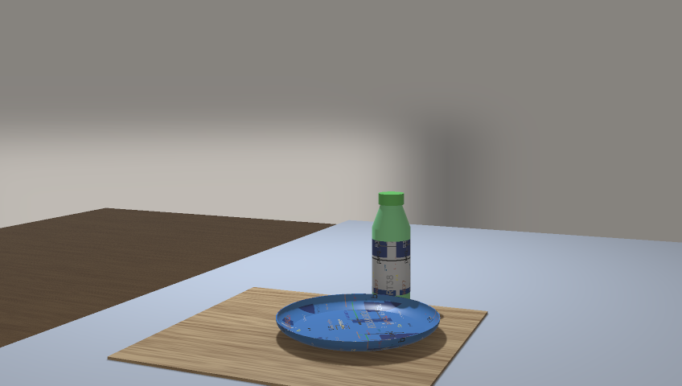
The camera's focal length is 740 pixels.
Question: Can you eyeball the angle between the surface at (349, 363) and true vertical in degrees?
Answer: about 90°

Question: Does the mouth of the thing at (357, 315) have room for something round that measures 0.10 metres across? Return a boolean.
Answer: true

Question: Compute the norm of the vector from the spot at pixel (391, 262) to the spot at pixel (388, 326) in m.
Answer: about 0.10 metres

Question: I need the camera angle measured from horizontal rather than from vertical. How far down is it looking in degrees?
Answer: about 7°

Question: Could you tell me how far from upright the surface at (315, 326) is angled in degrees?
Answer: about 90°

